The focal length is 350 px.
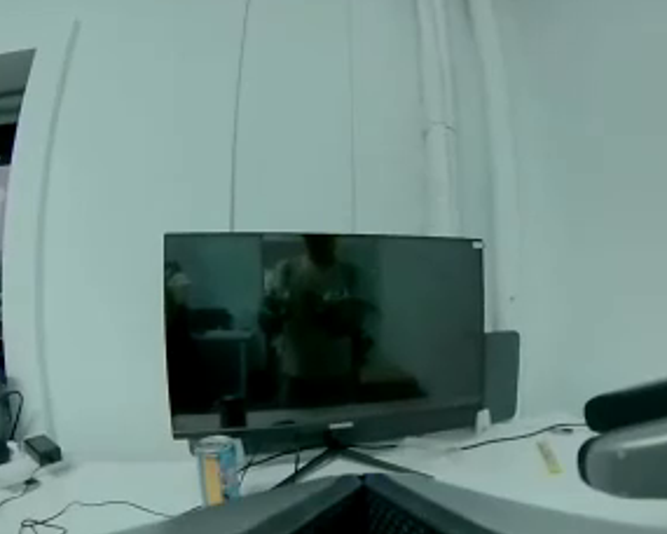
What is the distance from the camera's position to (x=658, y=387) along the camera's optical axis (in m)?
0.152

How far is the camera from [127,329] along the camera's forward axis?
741 mm

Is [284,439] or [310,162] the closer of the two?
[284,439]

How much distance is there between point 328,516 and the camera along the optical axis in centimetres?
8.0

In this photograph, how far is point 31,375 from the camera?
0.651 metres

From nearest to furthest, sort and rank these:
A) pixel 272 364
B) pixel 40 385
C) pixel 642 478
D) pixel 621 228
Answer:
pixel 642 478 → pixel 272 364 → pixel 40 385 → pixel 621 228

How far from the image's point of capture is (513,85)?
0.979m

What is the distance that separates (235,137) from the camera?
830 millimetres

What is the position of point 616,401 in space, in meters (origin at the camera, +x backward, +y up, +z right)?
(-0.165, -0.078, 0.168)

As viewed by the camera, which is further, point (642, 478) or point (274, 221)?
point (274, 221)

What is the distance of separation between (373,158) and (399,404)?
614mm

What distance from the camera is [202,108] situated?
817mm

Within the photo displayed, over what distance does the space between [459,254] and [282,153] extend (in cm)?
49.0

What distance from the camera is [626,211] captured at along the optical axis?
73.2 cm

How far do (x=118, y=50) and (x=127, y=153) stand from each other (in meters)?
0.302

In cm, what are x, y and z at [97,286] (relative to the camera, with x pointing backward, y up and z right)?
(-73.2, -4.0, -54.5)

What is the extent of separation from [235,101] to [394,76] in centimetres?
45.0

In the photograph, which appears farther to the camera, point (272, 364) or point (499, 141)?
point (499, 141)

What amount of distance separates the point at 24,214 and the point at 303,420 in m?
0.785

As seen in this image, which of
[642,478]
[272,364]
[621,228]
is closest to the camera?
[642,478]

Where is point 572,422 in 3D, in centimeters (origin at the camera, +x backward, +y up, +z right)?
(-76.1, -40.3, 62.5)

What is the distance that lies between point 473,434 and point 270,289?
1.959ft

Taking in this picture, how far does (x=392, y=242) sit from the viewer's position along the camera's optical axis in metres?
0.649
